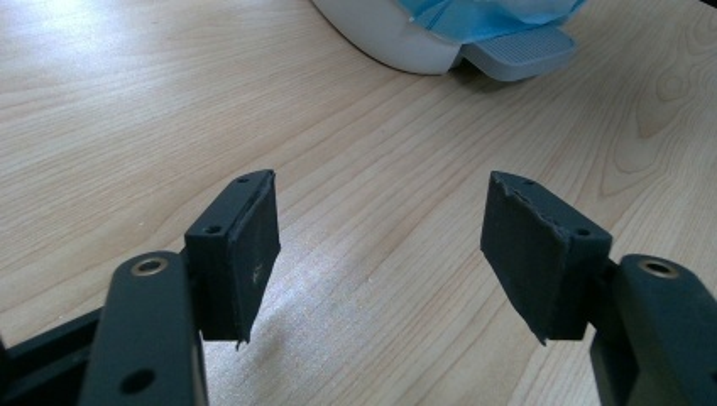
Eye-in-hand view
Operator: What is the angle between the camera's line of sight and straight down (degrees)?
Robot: Around 35°
